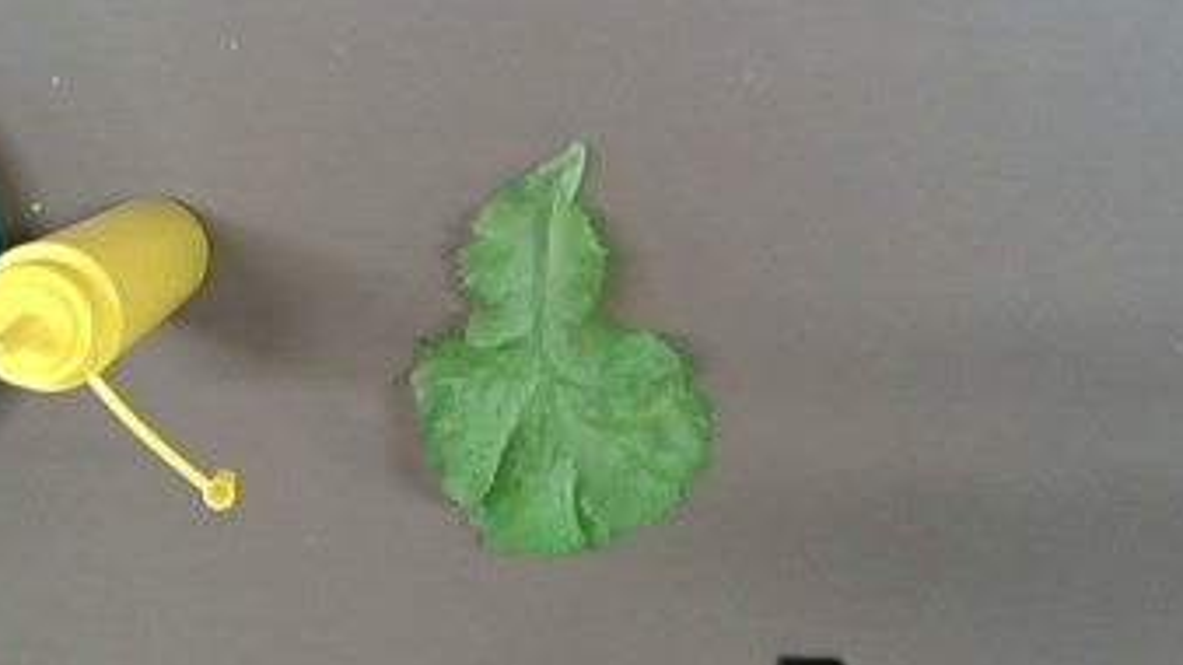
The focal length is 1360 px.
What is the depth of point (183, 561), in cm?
57.8
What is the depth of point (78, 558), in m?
0.578
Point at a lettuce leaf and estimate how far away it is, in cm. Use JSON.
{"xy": [558, 376], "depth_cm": 55.2}
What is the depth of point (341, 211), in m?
0.557
